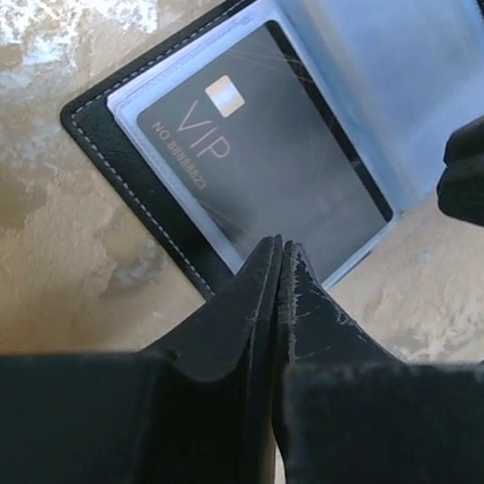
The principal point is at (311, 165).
Roughly where is the dark card relative to the camera, in centimetres? Use x right, y down, z forward for the axes and give x, y, z. Answer: (-2.0, -1.1, 16.4)
